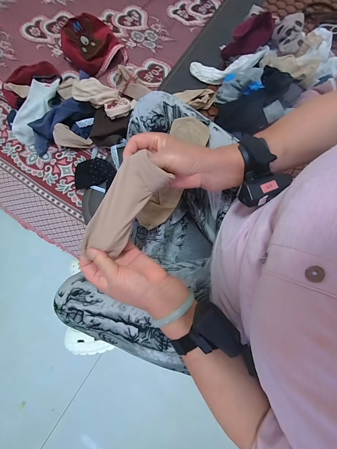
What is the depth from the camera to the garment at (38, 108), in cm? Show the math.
Edge pixels: (57, 78), (26, 146)
Actual size across the line of sight ≈ 19.0 cm
Size in pixels = √((57 - 26)² + (146 - 78)²) = 75 px
Focal length ≈ 210 px
Distance = focal length · actual size / size in pixels = 210 · 19.0 / 75 = 53.2 cm
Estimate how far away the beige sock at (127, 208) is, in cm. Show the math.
Edge pixels: (149, 154), (80, 252)
Actual size across the line of sight ≈ 16.9 cm
Size in pixels = √((149 - 80)² + (252 - 154)²) = 120 px
Distance = focal length · actual size / size in pixels = 210 · 16.9 / 120 = 29.6 cm
